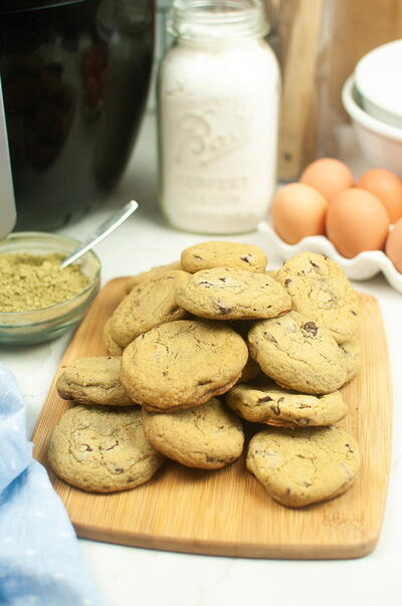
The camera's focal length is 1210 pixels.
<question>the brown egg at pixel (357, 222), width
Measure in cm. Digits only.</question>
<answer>4.6</answer>
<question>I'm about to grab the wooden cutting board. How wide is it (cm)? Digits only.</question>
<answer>18.9</answer>
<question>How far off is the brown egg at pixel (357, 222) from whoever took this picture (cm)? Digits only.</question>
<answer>89.7</answer>
